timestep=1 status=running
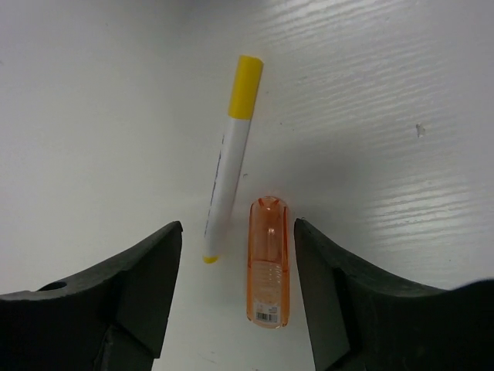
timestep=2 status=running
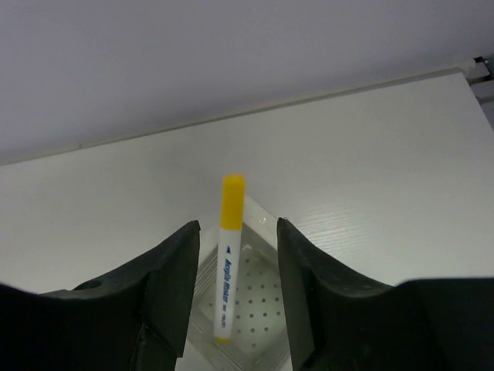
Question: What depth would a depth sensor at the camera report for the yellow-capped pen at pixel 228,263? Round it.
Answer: 0.18 meters

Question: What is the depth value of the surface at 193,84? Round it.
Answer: 0.33 meters

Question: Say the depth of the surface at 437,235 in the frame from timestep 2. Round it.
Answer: 0.32 meters

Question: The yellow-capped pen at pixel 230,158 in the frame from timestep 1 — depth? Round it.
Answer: 0.18 meters

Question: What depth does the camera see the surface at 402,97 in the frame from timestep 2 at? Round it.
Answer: 0.38 meters

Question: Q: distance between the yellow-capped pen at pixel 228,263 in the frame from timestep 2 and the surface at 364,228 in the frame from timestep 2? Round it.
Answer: 0.20 meters

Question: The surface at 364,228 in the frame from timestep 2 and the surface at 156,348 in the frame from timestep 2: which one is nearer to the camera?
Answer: The surface at 156,348 in the frame from timestep 2

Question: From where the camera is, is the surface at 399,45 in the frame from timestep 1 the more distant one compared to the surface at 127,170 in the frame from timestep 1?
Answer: No

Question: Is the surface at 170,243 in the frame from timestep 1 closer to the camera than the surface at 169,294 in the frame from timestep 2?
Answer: No

